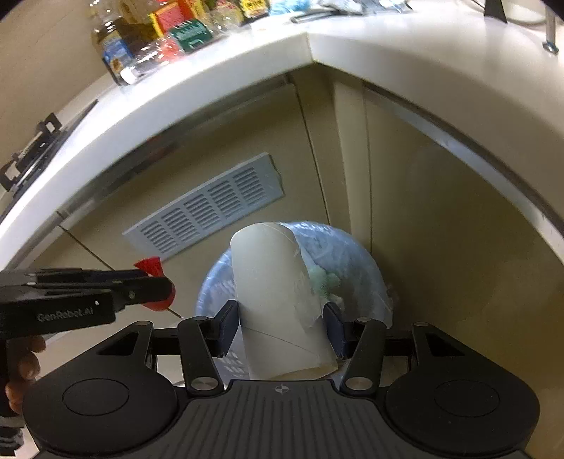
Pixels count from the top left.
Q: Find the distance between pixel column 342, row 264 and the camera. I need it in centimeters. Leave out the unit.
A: 36.0
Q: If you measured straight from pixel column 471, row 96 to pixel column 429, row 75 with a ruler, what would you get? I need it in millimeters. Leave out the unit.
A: 32
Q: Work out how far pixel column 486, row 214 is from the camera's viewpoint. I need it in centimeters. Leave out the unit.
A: 14.8
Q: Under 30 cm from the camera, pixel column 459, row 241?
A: yes
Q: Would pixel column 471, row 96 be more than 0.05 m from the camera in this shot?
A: yes
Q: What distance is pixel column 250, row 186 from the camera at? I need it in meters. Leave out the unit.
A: 0.358
